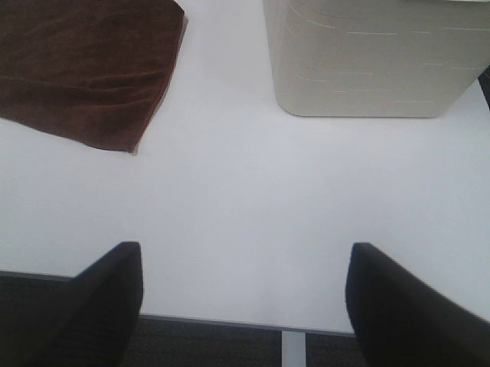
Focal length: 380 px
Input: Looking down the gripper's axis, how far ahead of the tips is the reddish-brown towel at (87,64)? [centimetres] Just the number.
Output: 38.7
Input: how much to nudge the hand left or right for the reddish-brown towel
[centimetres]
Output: 18.3 left
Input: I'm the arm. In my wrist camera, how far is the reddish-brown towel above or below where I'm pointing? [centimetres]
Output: 2.5 up
